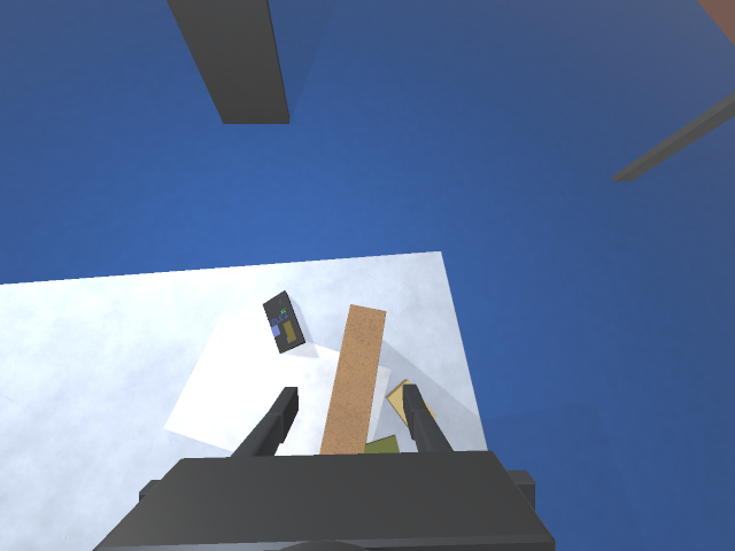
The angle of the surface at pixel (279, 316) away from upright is 58°.
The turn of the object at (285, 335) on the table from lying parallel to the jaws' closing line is 67°.
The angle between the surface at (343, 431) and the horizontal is 0°.
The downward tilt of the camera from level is 70°.
